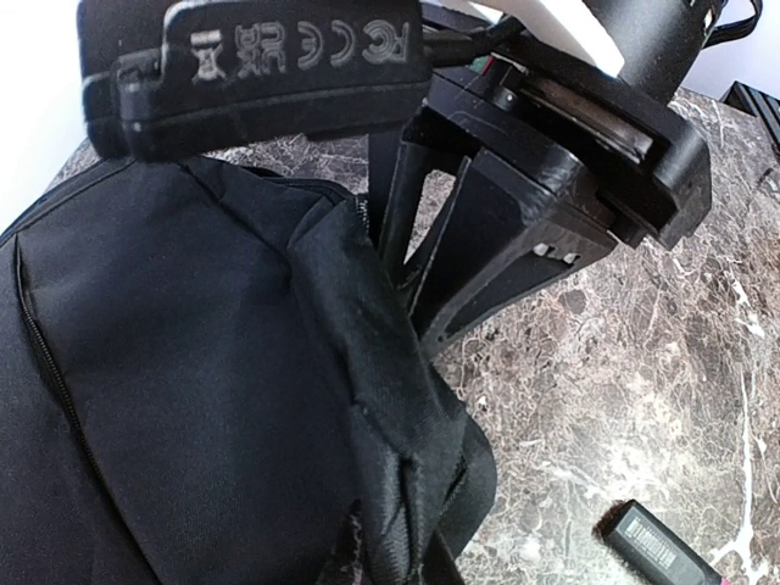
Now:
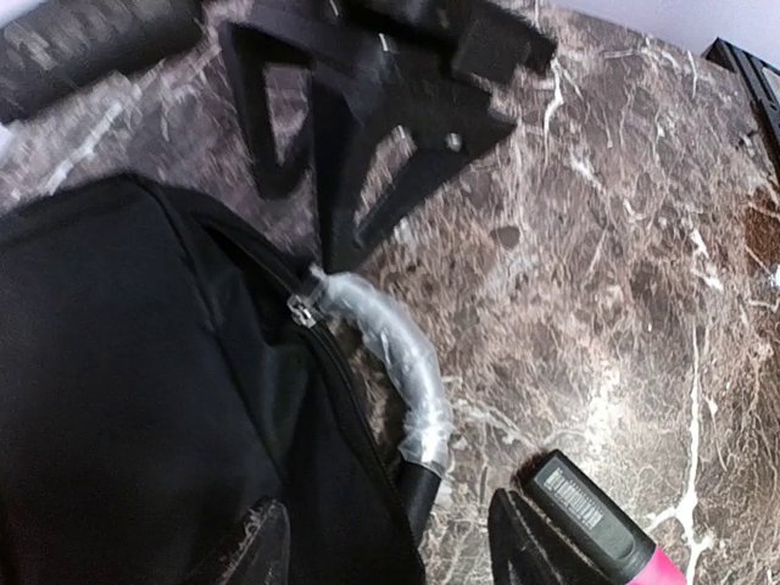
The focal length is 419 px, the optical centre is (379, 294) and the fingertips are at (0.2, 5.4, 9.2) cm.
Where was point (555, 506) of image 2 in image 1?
[634, 551]
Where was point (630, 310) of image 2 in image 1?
[687, 363]
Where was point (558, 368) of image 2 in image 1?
[629, 424]
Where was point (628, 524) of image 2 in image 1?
[697, 561]
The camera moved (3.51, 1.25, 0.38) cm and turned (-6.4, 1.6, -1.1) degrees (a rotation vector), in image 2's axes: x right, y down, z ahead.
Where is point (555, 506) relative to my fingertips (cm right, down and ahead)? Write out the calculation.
Match in image 1: (634, 551)
Lens distortion: too large to triangulate
Estimated depth ≈ 15.3 cm
Right of the camera ≈ 7.5 cm
Down from the camera ≈ 9.1 cm
From the fingertips = (right, down, depth) − fingertips = (7.5, 9.1, 15.3) − (0.2, 5.4, 9.2) = (7.3, 3.7, 6.1) cm
Would closing now pinch that exact spot? no
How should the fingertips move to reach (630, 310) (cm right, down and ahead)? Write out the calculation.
Match in image 1: (687, 363)
Lens distortion: too large to triangulate
Estimated depth ≈ 19.7 cm
Right of the camera ≈ 13.5 cm
Down from the camera ≈ 0.9 cm
From the fingertips = (right, down, depth) − fingertips = (13.5, 0.9, 19.7) − (0.2, 5.4, 9.2) = (13.3, -4.5, 10.5) cm
Would closing now pinch that exact spot? no
